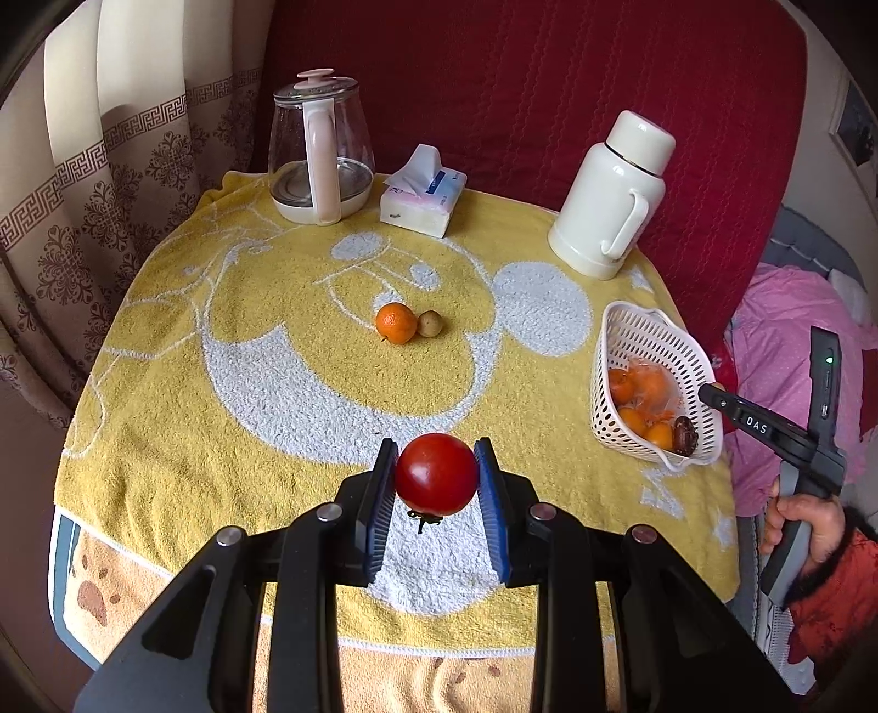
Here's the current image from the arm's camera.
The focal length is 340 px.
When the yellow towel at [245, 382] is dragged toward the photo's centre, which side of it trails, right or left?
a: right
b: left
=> b
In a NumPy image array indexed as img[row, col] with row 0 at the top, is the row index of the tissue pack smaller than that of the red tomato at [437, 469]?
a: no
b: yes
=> b
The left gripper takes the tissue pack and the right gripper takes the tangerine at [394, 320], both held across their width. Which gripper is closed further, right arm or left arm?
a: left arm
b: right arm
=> b
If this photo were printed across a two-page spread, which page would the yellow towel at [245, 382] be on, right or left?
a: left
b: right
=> a
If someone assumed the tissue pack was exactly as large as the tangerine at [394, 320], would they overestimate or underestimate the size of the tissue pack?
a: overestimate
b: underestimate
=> b
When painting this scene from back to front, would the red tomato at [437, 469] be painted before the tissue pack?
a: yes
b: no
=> b
